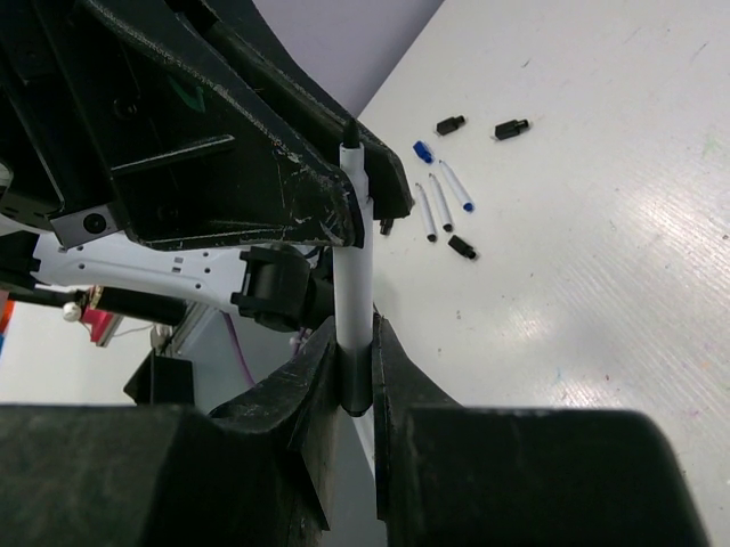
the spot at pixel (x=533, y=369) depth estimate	37.8 cm
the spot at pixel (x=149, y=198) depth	12.7 cm
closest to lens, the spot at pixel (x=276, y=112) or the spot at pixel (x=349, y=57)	the spot at pixel (x=276, y=112)
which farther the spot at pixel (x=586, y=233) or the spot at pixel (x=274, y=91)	the spot at pixel (x=586, y=233)
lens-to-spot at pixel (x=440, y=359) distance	45.1 cm
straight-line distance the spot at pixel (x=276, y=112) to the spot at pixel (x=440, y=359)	38.3 cm
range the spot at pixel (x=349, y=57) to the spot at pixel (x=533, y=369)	51.6 cm
